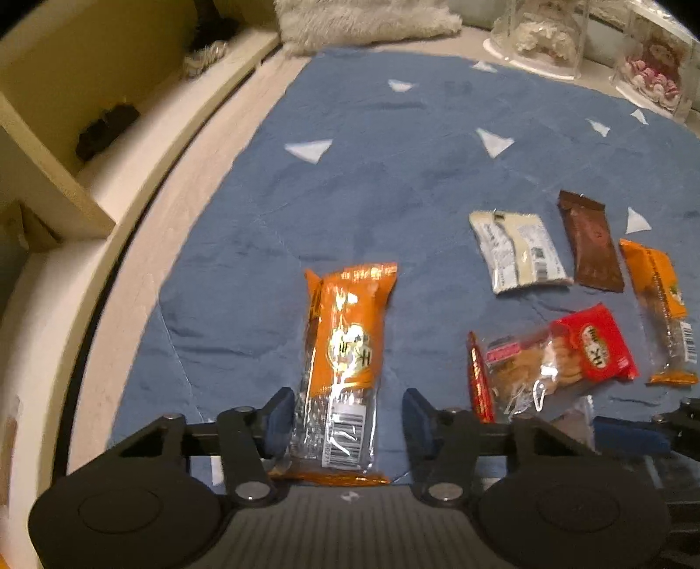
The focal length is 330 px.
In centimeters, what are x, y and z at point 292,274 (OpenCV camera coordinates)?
(-3.8, -3.0, 21.4)

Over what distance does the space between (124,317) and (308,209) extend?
184 millimetres

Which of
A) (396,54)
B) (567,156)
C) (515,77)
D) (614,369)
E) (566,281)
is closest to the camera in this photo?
(614,369)

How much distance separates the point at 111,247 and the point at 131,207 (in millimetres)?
47

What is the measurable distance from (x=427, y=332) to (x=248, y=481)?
149mm

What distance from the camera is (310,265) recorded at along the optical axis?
0.22 metres

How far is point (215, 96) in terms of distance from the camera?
333 millimetres

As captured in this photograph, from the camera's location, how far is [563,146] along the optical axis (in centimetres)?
26.1

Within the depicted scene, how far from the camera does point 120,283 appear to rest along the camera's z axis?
25.4 centimetres

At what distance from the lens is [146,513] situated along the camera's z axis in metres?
0.05

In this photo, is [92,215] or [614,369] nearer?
[614,369]

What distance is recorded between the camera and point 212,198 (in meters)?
0.25

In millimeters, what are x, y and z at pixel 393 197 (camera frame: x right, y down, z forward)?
(34, -94, 238)

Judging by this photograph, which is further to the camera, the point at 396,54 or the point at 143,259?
the point at 396,54

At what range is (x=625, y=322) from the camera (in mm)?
186

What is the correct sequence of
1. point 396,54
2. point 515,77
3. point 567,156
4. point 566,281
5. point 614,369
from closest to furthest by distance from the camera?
point 614,369 < point 566,281 < point 567,156 < point 515,77 < point 396,54

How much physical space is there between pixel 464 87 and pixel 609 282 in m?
0.28

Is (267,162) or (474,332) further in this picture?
(267,162)

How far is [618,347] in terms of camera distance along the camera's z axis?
0.16 metres

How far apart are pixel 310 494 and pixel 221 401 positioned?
0.14 meters

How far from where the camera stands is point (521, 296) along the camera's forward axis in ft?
0.65

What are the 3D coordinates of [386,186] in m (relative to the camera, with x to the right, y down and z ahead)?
(0.029, -0.105, 0.243)

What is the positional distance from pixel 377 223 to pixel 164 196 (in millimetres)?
231
